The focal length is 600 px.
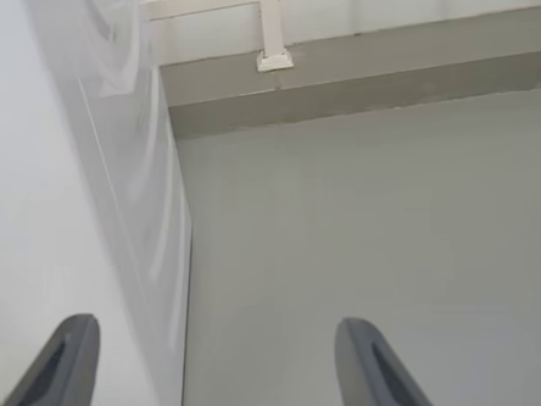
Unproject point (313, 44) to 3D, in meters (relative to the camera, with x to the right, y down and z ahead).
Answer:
(0.087, -0.327, 1.292)

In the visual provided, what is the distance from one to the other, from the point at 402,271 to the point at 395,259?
27mm

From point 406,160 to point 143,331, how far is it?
0.631m

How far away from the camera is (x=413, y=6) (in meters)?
1.289

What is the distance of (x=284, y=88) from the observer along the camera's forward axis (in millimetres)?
1130

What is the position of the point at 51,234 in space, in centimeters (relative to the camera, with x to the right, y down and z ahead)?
(-15.0, 2.2, 39.7)

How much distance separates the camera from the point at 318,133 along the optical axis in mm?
1115

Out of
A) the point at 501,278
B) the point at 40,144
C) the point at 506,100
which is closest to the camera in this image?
the point at 40,144

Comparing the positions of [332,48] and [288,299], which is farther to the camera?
[332,48]

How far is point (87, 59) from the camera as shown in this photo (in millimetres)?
415

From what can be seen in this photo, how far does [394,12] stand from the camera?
1.291 metres

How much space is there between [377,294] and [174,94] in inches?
23.58

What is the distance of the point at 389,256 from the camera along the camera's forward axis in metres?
0.795

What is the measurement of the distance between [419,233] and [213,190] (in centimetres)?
33.4

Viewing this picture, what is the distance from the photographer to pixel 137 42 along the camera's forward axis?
610 millimetres

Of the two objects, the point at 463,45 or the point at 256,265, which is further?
the point at 463,45

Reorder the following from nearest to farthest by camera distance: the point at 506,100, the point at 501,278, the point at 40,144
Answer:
1. the point at 40,144
2. the point at 501,278
3. the point at 506,100

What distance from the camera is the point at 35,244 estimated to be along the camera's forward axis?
40.0 centimetres

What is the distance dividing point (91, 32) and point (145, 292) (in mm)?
217

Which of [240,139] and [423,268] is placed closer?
[423,268]

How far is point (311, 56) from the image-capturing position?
4.049ft

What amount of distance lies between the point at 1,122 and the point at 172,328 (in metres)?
0.321

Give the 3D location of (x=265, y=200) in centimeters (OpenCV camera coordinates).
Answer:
(-1.0, -0.1, 94.5)
